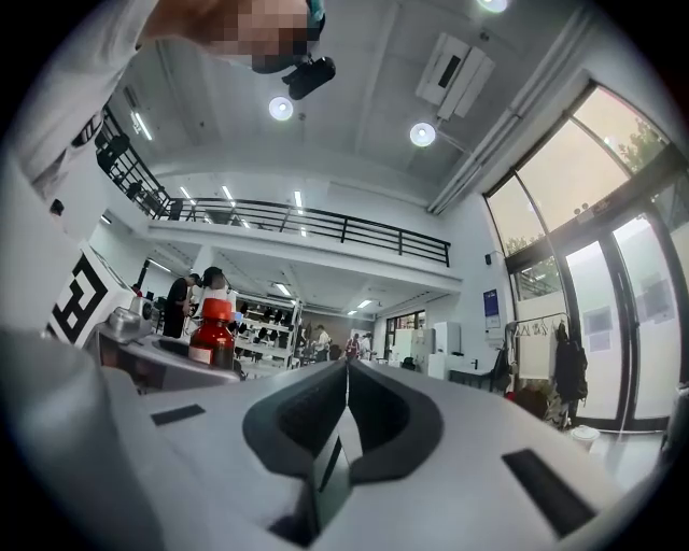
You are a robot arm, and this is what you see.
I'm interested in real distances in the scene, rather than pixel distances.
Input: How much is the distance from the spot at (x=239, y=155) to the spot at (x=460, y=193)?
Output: around 21.1 feet
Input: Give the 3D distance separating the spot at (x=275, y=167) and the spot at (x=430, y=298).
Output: around 18.4 feet
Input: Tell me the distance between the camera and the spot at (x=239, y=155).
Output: around 12.1 feet
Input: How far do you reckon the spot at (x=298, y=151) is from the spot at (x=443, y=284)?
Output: around 17.1 feet
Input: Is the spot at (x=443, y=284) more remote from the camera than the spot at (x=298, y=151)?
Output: no
